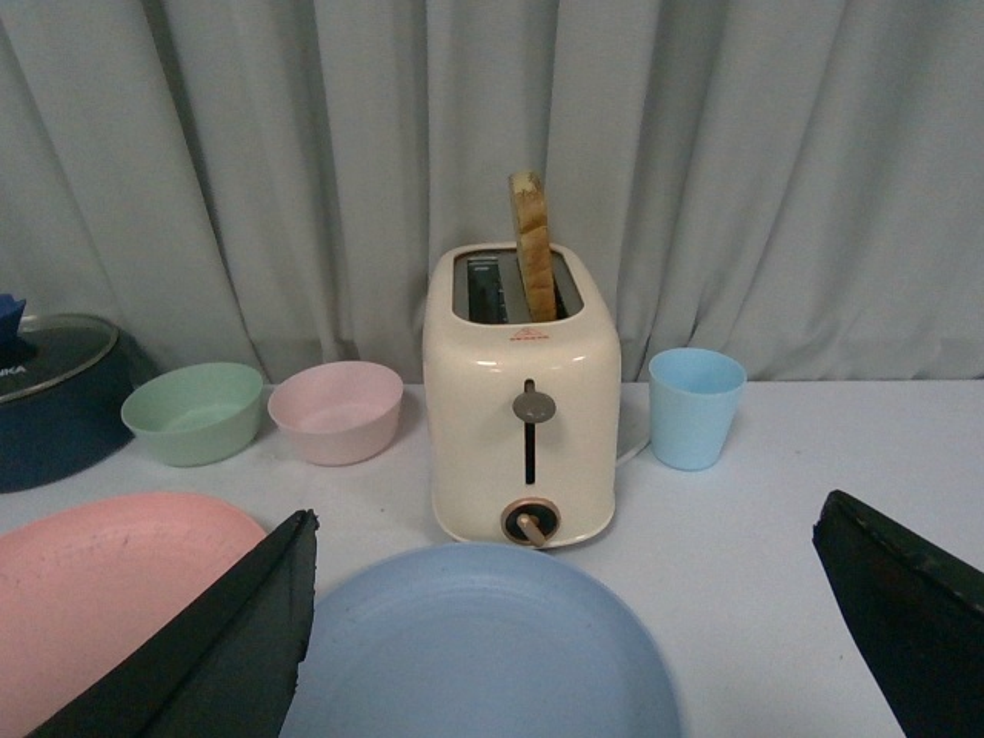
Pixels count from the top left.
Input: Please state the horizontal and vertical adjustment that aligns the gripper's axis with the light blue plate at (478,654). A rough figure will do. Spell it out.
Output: Two centimetres left, twenty-five centimetres down
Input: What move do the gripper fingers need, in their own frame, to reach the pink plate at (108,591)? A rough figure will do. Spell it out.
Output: Twenty-six centimetres left, twenty-six centimetres down, twenty centimetres forward
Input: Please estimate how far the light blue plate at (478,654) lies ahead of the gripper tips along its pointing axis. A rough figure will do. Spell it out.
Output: Fifteen centimetres
